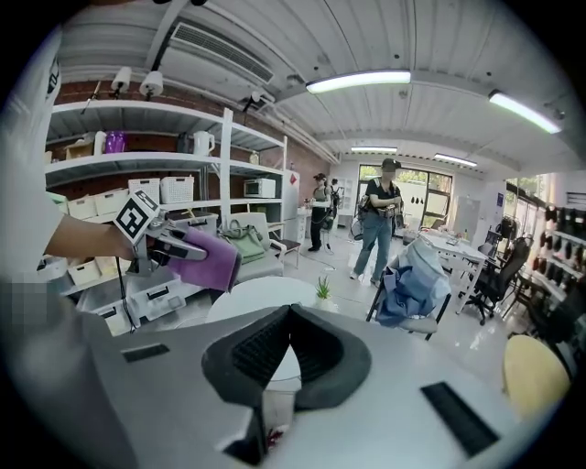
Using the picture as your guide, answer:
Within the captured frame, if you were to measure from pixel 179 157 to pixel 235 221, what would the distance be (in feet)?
2.656

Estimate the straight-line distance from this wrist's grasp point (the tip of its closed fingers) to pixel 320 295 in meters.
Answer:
0.467

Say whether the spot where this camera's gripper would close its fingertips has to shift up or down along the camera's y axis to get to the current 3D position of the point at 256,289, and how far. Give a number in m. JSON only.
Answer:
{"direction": "down", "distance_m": 0.189}

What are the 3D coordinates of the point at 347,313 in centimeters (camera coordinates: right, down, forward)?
(56.5, 78.2, 127.2)

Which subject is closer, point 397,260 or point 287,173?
point 397,260

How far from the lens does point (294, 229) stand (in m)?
2.734

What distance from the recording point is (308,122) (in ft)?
8.734

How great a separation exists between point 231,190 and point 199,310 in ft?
5.448

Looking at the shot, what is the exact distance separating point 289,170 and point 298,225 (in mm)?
1156

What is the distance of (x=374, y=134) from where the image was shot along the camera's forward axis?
2.542 metres

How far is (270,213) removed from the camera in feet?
7.457

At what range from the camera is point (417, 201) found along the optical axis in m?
3.601

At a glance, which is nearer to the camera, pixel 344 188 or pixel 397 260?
pixel 397 260

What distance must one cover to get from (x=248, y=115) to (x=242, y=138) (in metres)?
0.812

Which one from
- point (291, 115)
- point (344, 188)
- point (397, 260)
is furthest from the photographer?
point (344, 188)

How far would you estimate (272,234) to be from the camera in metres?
2.213

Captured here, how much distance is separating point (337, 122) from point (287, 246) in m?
2.787

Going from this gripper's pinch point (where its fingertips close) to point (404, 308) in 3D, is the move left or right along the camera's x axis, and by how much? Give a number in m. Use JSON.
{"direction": "right", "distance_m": 0.669}

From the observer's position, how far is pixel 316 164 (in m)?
4.077

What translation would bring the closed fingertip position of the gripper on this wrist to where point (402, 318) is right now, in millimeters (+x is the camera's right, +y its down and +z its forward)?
(651, 419, 512)

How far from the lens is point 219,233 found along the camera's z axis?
1.264 metres

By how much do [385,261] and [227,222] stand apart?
198.7 centimetres

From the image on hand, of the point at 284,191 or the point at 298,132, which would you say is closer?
the point at 284,191

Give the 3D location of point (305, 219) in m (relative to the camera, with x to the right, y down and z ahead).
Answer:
(0.281, -0.416, 3.055)

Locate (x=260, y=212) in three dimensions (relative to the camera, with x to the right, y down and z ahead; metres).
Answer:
(-0.503, -0.405, 2.103)

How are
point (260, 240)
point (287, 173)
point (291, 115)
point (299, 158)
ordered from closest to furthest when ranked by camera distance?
point (260, 240) → point (287, 173) → point (291, 115) → point (299, 158)

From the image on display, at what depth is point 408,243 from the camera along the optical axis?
356.9 cm
